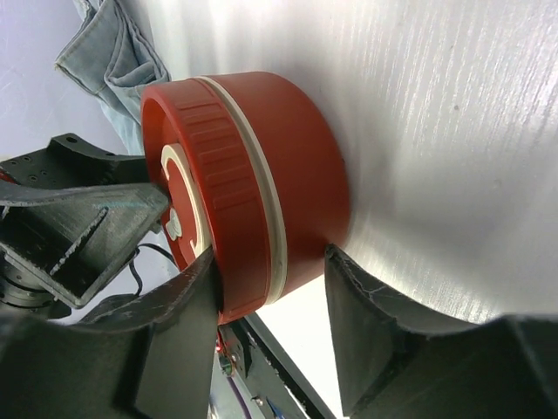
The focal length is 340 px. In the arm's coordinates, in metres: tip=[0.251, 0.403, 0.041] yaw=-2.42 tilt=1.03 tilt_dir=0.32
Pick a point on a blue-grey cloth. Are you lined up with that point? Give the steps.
Blue-grey cloth: pixel (111, 61)
Where the gripper would land if lowered vertically: (335, 224)
Offset right in the image: about -0.282 m
Offset up in the image: about 0.044 m
Image right, in the arm's axes = (cos(yaw), sin(yaw)) = (cos(-2.42), sin(-2.42)) = (-0.751, -0.661)
Image up, in the arm's axes = (-sin(yaw), cos(yaw)) = (0.661, -0.751)
Move = offset right * image right + offset up * image up = -0.282 * (-0.751, -0.661) + 0.044 * (0.661, -0.751) = (0.241, 0.153) m
Target = tip + move = (0.251, 0.403) + (0.241, 0.153) = (0.492, 0.556) m
Length of the move = sqrt(0.241^2 + 0.153^2) = 0.285 m
Lined up (within 0.02 m)? 0.285 >= 0.02, so no
